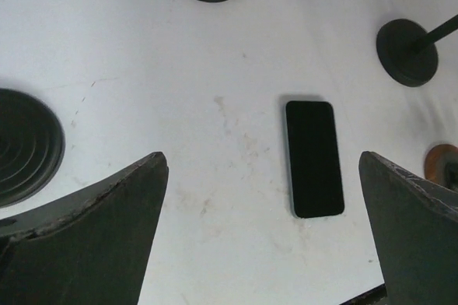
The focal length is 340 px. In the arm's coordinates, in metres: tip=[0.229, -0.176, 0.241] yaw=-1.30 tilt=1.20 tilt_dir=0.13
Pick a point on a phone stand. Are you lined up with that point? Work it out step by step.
Phone stand: at (10, 159)
Where the gripper would land if lowered vertically: (188, 194)
Error right in the image ≈ -0.164 m
Error up in the image ≈ 0.027 m
Image right, in the arm's axes = (cos(yaw), sin(yaw)) = (cos(-1.30), sin(-1.30)) = (0.267, -0.964)
Image up, in the arm's axes = (-sin(yaw), cos(yaw)) = (0.964, 0.267)
Move = error right × image right + error up × image up = -0.164 × (0.267, -0.964) + 0.027 × (0.964, 0.267) = (-0.018, 0.165) m
Target = tip + move = (0.229, -0.176) + (-0.018, 0.165) = (0.211, -0.011) m
Distance to move = √((-0.018)² + 0.165²) = 0.166 m
Lined up (within 0.02 m)? 0.166 ≥ 0.02, so no
